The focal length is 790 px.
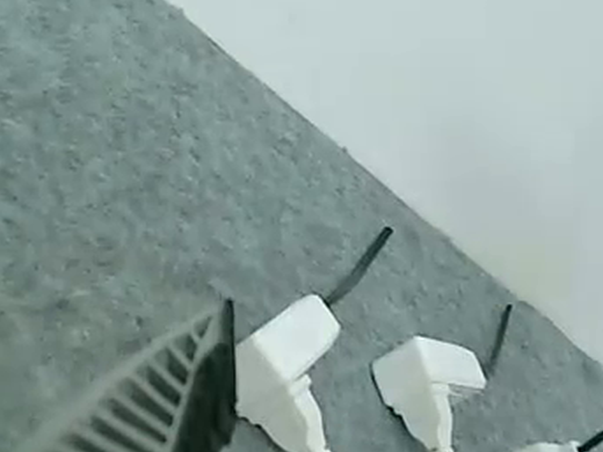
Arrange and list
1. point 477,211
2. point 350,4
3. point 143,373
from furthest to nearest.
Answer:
point 477,211, point 350,4, point 143,373

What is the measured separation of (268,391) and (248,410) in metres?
0.012

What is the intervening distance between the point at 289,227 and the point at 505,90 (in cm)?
16.3

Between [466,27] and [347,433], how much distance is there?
0.777ft

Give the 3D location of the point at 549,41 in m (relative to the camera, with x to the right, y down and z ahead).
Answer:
(0.137, -0.102, 0.433)

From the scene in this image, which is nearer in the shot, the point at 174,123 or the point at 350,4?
the point at 174,123

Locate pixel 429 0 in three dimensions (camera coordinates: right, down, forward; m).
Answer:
(0.070, -0.122, 0.426)

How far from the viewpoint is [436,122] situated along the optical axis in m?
0.461

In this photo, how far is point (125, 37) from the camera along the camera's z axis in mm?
387

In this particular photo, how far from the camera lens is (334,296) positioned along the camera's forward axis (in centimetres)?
36.3

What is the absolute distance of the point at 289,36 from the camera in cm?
43.9

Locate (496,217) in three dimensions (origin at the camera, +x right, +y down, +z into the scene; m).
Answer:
(0.122, -0.005, 0.492)

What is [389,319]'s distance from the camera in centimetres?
38.6

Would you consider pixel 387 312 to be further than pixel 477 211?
No

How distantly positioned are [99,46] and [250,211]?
103 millimetres

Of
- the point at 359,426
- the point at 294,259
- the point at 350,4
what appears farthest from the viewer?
the point at 350,4

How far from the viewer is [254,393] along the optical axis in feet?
0.883

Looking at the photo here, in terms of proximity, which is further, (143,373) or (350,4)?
(350,4)

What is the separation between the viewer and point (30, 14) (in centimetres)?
34.5

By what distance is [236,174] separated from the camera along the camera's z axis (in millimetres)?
374

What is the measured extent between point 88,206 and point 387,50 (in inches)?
8.51

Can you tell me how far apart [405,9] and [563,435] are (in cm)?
24.6

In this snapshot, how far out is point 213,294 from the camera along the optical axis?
1.005 feet
